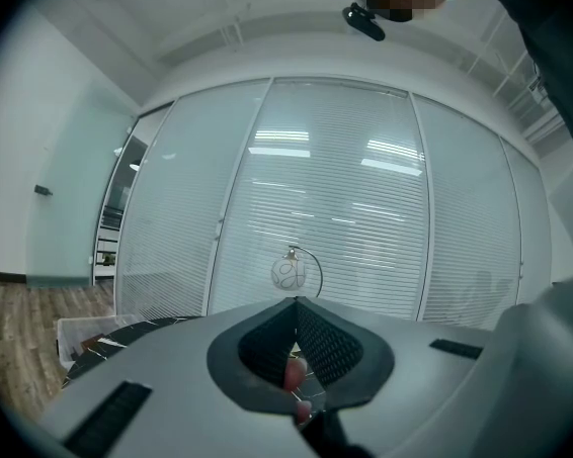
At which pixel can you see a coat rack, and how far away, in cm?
not in view
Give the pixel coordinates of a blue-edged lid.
not in view
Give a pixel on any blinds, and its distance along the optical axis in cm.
(327, 163), 76.2 cm
